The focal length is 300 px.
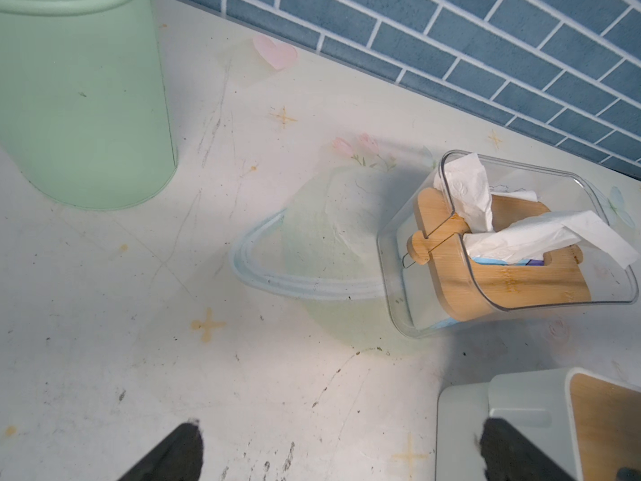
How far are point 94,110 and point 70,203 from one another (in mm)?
95

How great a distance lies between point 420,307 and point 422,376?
58mm

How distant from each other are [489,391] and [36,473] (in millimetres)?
285

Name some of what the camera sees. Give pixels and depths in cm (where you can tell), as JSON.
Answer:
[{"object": "box", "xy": [462, 431], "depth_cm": 21.7}, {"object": "clear tissue holder", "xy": [391, 265]}]

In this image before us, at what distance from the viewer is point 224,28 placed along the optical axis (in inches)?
14.59

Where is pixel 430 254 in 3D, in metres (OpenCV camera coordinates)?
(0.085, 0.011, 0.227)

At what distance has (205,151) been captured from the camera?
29.5cm

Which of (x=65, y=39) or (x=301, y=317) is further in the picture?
(x=301, y=317)

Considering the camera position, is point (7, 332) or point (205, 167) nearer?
point (7, 332)

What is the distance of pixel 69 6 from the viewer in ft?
0.453

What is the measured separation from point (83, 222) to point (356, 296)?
0.222m

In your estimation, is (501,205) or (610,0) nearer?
(501,205)

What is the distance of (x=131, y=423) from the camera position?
197 mm

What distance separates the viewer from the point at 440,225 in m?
0.235

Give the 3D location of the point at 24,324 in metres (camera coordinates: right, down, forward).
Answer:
(-0.188, 0.050, 0.205)

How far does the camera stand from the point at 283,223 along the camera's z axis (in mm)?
288

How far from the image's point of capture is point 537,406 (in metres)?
0.166

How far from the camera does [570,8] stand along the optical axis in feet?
1.218
